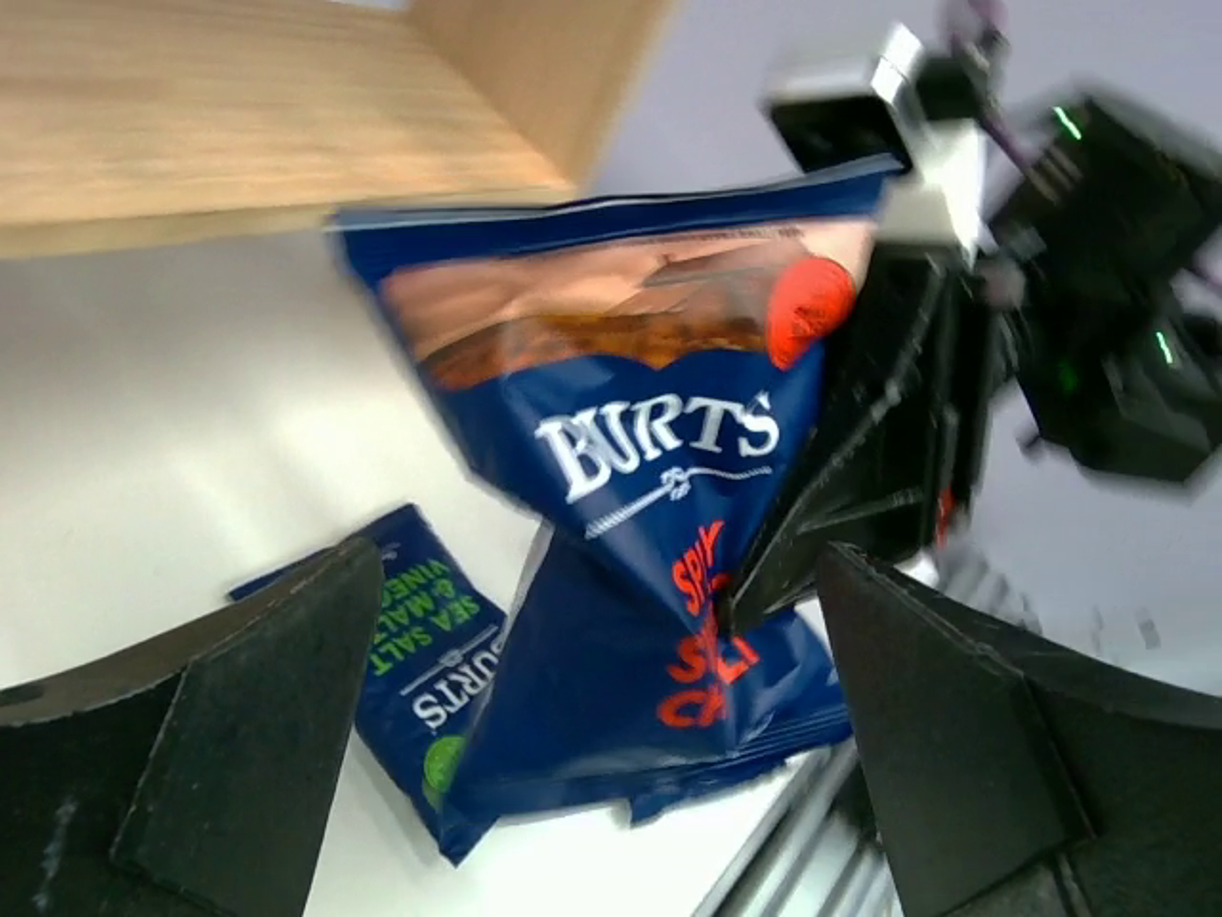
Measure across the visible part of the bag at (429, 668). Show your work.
Actual size ≈ 18.0 cm
Opposite edges: (425, 821), (434, 535)
Size in pixels = √((434 − 425)² + (821 − 535)²) = 286 px
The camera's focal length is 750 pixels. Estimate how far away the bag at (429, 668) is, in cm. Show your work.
Distance from the camera = focal length × actual size / size in pixels = 750 × 18.0 / 286 = 47.2 cm
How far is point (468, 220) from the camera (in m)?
0.154
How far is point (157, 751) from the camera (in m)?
0.075
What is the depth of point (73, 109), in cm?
32.3
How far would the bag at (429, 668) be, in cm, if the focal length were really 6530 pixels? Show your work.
Distance from the camera = focal length × actual size / size in pixels = 6530 × 18.0 / 286 = 411.0 cm
